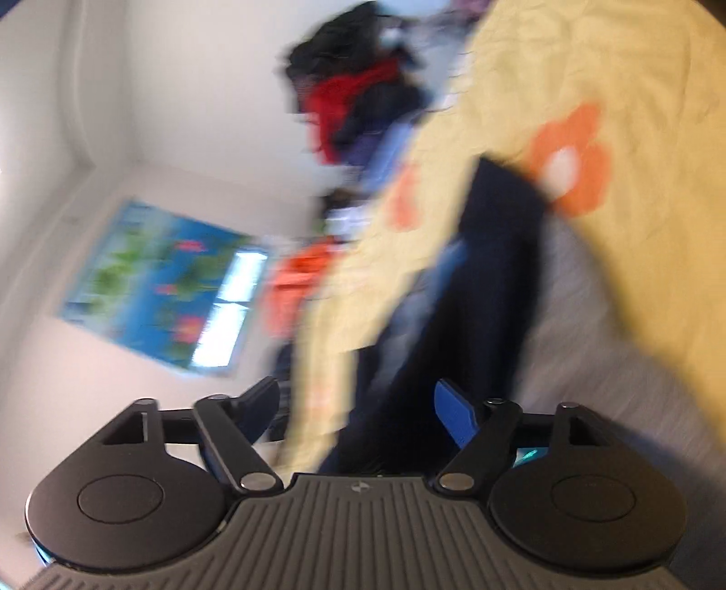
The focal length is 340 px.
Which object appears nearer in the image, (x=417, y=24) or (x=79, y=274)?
(x=417, y=24)

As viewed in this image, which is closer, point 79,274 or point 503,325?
point 503,325

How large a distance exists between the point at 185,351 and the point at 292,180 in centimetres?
166.2

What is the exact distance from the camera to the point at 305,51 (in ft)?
4.63

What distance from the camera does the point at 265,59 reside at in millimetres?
1807

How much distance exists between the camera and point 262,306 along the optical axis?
2.47 metres

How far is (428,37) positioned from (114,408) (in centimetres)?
285.4

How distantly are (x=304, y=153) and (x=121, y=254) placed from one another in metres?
1.70

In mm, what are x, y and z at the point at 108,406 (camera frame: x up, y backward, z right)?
(-691, -1768, -1704)

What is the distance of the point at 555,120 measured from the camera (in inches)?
7.03

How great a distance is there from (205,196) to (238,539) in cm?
316.8

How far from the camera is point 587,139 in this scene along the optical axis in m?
0.15

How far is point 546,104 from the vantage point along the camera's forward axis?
0.626 ft

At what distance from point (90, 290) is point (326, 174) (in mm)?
2138

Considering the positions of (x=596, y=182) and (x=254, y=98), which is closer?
(x=596, y=182)

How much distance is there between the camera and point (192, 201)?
2.65m

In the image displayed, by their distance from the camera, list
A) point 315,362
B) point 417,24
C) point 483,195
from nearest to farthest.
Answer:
point 483,195 < point 315,362 < point 417,24

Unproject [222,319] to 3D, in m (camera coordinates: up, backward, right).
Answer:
(-0.105, -2.322, -0.984)

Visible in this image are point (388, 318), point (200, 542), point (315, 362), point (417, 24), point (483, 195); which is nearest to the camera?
point (200, 542)

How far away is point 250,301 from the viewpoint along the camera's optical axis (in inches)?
96.69

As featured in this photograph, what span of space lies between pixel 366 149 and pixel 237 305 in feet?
4.92

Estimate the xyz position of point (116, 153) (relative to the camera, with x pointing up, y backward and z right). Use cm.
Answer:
(137.4, -226.4, -219.2)

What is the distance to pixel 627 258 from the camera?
0.11m
